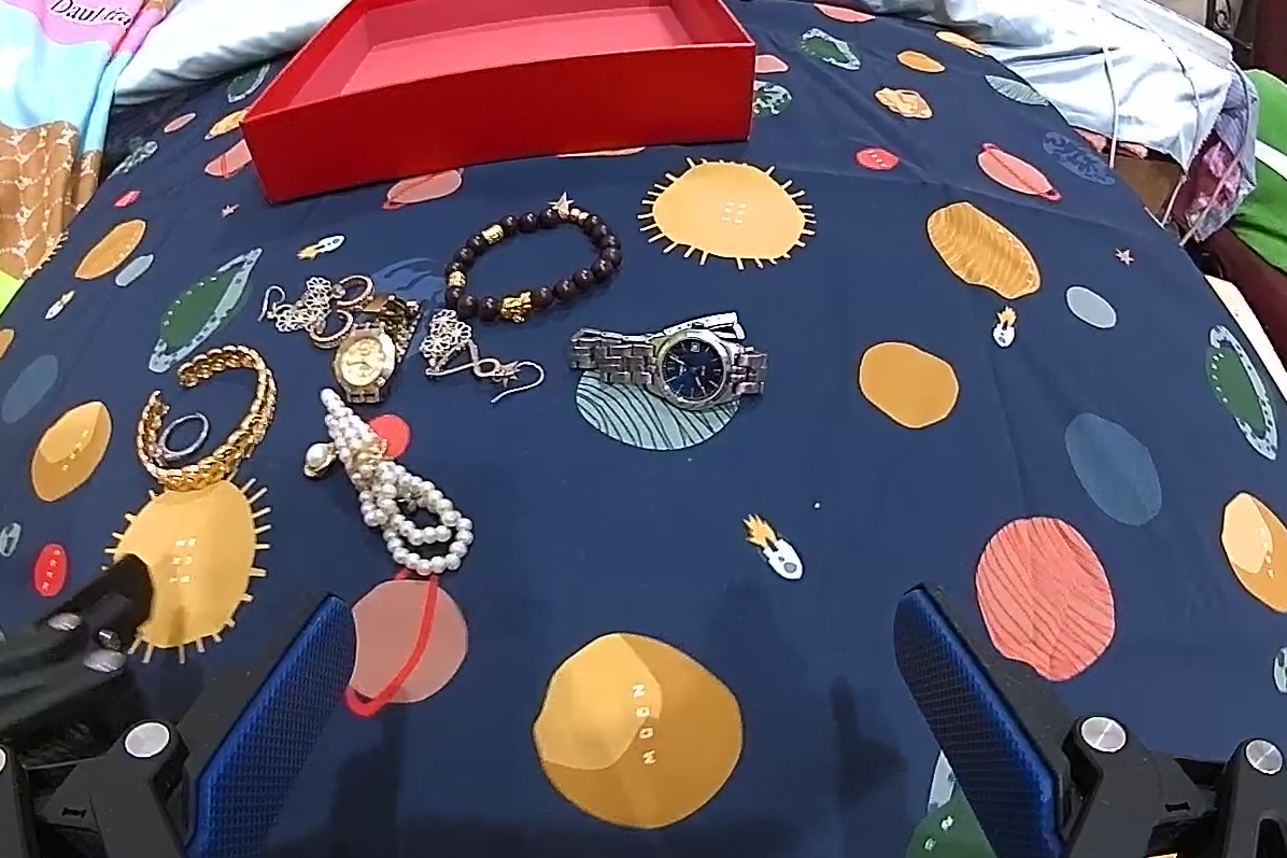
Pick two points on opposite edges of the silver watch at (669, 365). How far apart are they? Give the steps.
True size: about 5.2 cm
Edge pixels: (598, 374), (764, 355)
Size in pixels = sqrt((764 - 598)^2 + (374 - 355)^2) = 167 px
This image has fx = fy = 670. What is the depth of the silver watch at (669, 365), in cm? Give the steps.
Distance = focal length * true size / size in pixels = 670 * 5.2 / 167 = 20.9 cm
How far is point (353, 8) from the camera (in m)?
0.383
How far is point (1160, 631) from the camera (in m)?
0.138
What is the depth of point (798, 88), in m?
0.336
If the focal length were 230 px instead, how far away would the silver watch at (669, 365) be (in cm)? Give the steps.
Distance = focal length * true size / size in pixels = 230 * 5.2 / 167 = 7.2 cm
